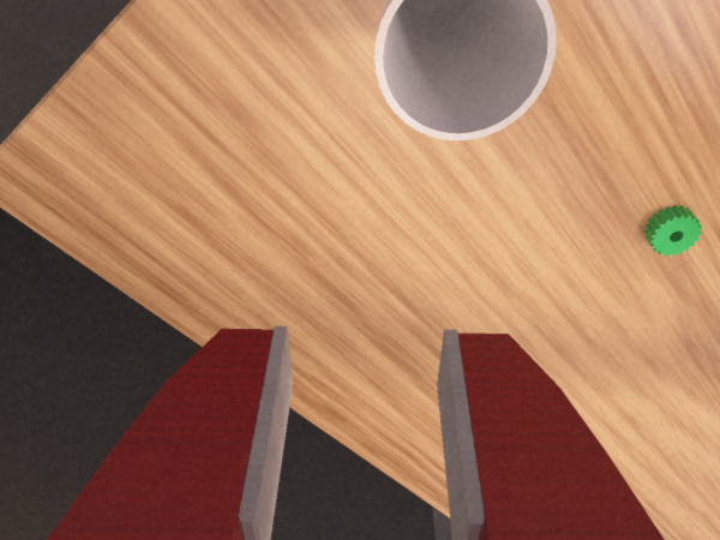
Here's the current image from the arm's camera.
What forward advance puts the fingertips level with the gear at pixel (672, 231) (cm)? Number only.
24.8
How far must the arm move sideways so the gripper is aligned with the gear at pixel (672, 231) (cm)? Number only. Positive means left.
-19.2
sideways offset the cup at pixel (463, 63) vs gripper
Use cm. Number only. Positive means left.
-4.2
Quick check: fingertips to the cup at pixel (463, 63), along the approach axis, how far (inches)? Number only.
8.1
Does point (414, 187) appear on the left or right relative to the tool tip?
right
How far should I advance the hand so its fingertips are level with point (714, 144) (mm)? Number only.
261
